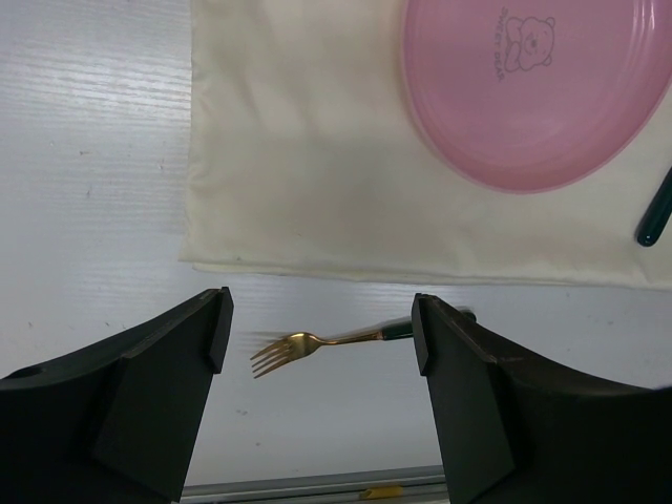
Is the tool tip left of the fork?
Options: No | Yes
No
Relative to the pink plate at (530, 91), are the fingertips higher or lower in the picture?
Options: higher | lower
lower
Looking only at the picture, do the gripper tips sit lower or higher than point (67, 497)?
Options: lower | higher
higher
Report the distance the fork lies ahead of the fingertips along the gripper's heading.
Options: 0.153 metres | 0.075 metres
0.075 metres
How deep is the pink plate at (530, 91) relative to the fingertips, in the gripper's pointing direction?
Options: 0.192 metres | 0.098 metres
0.192 metres
